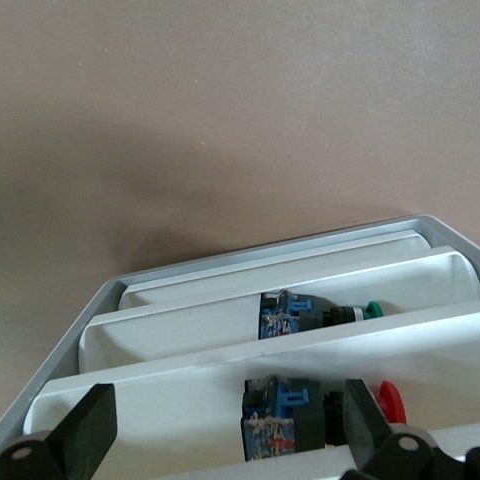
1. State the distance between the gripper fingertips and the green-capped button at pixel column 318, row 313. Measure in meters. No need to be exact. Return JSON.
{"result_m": 0.09}
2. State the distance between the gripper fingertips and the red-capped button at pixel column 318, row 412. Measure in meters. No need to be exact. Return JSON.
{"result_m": 0.04}
